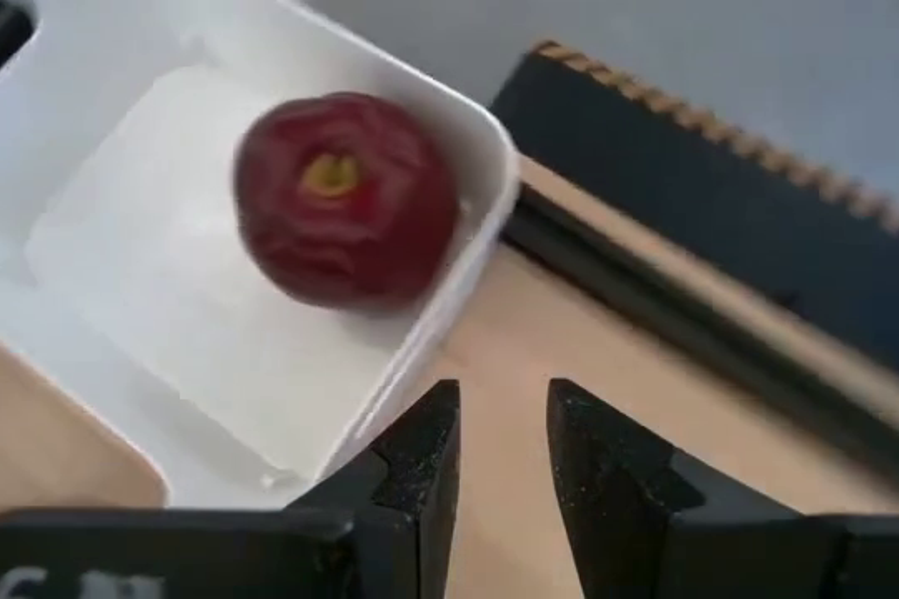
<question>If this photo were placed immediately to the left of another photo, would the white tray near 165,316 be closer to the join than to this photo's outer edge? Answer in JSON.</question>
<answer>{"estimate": "no"}</answer>
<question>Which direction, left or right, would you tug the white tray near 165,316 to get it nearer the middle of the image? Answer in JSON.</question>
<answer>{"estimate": "right"}</answer>
